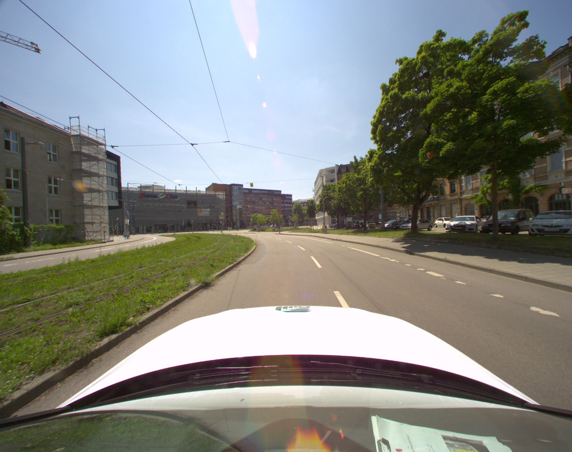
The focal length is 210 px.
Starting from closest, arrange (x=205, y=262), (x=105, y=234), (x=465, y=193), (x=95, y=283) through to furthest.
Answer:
(x=95, y=283) → (x=205, y=262) → (x=105, y=234) → (x=465, y=193)

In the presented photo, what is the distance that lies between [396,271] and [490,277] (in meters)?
2.33

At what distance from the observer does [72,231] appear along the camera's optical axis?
843 inches

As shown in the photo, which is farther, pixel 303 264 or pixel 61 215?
pixel 61 215

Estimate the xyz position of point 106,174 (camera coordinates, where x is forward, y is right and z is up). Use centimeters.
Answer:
(2760, -2367, 637)

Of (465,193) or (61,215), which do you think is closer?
(61,215)

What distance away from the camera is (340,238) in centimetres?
2317

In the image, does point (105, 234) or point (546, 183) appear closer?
point (546, 183)

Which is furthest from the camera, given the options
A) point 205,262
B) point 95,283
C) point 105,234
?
point 105,234

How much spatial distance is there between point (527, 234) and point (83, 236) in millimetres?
36125

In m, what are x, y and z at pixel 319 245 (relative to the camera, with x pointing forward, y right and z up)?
(17.10, 2.35, -1.62)

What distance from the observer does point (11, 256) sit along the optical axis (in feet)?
42.7

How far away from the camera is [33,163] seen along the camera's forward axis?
21336 mm

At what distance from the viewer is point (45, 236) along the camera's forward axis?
2202 centimetres

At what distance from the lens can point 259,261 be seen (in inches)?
371

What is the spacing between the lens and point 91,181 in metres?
25.7

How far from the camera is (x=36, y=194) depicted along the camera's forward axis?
21482mm

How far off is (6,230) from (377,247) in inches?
1016

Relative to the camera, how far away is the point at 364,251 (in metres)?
12.2

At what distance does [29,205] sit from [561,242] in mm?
38616

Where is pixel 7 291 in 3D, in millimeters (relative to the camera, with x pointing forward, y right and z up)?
(4792, -6329, -1469)

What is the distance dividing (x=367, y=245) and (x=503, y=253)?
8.06 metres

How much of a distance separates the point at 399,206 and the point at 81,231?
103 feet
